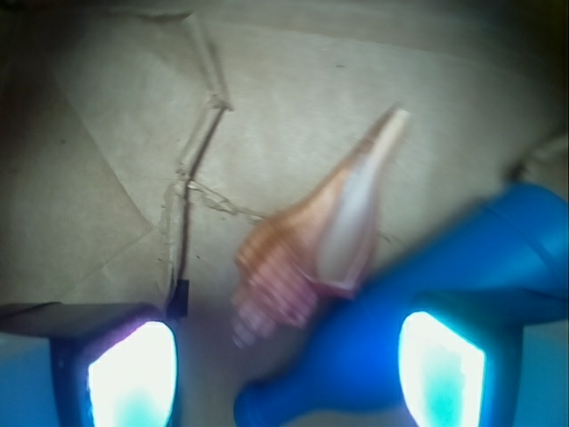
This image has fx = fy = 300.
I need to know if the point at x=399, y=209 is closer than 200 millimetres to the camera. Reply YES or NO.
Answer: YES
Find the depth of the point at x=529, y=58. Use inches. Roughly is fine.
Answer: Somewhere near 3 inches.
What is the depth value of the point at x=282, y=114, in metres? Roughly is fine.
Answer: About 0.10 metres from the camera.
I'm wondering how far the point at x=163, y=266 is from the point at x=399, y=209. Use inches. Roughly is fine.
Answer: approx 3 inches
